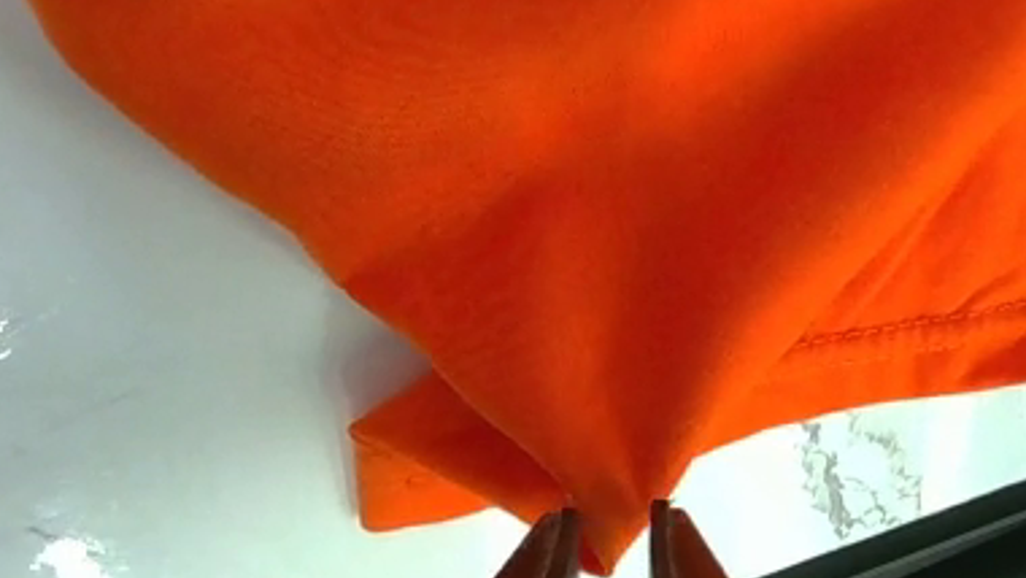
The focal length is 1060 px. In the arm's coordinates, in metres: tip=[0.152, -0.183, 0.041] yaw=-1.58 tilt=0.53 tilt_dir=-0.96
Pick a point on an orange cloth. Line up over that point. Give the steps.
Orange cloth: at (727, 93)
Where the gripper would land: (575, 488)
Gap right in the image: about 0.033 m
Gap up in the image: about 0.050 m
Image right, in the arm's axes = (cos(yaw), sin(yaw)) = (cos(-1.58), sin(-1.58)) = (-0.009, -1.000)
Image up, in the arm's axes = (-sin(yaw), cos(yaw)) = (1.000, -0.009)
Move = gap right * image right + gap up * image up = 0.033 * (-0.009, -1.000) + 0.050 * (1.000, -0.009) = (0.050, -0.033) m
Goal = tip + move = (0.152, -0.183) + (0.050, -0.033) = (0.202, -0.216) m
Distance to move = sqrt(0.050^2 + (-0.033)^2) = 0.060 m
Lined up to begin with (within 0.02 m)? 0.060 >= 0.02, so no
